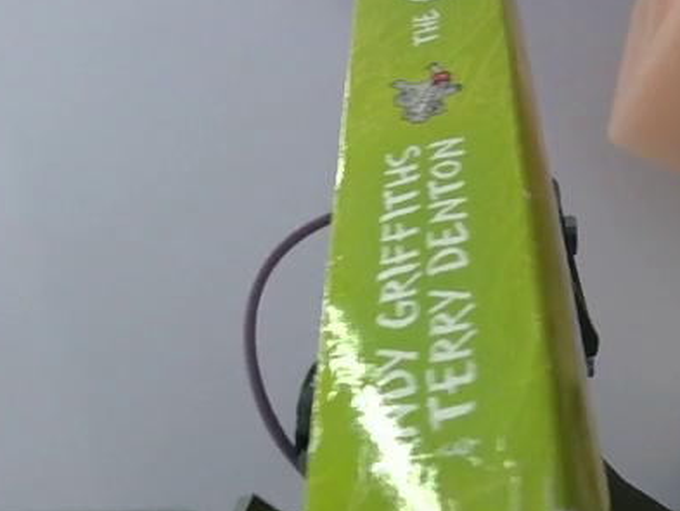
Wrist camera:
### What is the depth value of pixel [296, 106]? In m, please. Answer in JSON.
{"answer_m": 0.850}

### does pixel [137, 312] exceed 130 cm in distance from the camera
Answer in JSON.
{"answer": false}

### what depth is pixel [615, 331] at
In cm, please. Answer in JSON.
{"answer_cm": 79.1}

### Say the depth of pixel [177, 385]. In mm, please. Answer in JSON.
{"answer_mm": 858}

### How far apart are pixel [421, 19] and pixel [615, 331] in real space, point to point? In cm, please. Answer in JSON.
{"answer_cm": 73.9}

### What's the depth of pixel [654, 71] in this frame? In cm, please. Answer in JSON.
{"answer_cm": 57.3}

